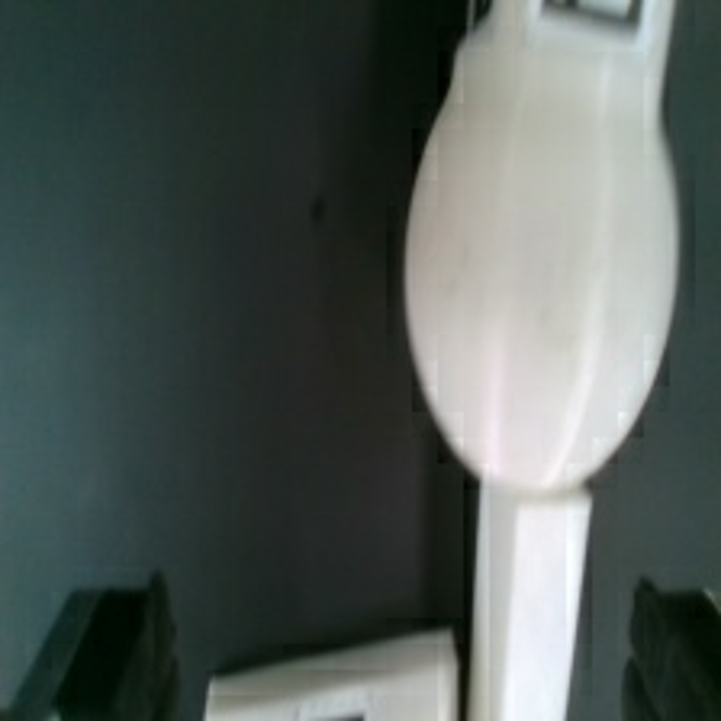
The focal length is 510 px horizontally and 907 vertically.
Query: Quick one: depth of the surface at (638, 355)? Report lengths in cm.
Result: 10.4 cm
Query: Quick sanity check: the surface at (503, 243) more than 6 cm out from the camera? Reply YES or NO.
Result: YES
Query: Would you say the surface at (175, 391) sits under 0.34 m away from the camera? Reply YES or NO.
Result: YES
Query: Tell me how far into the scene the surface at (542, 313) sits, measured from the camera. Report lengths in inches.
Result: 4.0 in
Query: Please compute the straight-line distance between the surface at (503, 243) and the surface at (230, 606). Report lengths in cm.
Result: 12.0 cm
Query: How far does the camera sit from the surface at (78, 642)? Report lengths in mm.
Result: 71 mm
